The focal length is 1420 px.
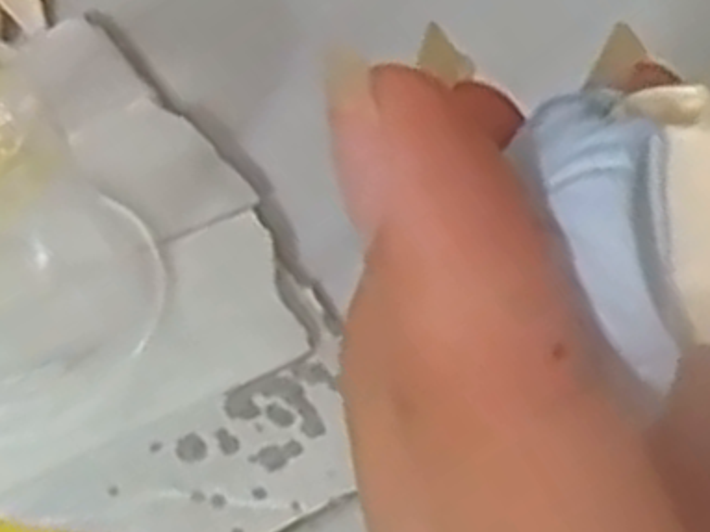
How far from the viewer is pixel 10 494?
164 millimetres

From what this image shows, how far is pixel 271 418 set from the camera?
0.169 meters

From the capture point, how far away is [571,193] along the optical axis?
92 millimetres

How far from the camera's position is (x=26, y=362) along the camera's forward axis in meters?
0.174

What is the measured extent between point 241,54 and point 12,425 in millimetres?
67

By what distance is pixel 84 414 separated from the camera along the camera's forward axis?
0.169m

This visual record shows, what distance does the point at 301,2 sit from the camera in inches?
8.41

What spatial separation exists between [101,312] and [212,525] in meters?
0.032

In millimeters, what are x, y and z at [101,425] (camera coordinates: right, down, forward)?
(-30, 19, 168)

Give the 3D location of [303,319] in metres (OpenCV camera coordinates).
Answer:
(-0.006, 0.007, 0.178)

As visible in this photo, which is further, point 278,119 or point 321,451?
point 278,119

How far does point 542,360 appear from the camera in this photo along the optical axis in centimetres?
8.5

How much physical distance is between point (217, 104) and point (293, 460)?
2.31 inches

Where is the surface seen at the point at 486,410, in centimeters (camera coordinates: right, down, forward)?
(0.8, 0.9, 8.5)

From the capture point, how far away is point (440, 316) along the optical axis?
86 mm

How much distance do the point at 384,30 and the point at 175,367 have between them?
0.064 metres

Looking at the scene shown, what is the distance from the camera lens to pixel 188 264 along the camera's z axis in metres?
0.182

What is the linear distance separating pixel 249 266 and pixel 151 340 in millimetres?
16
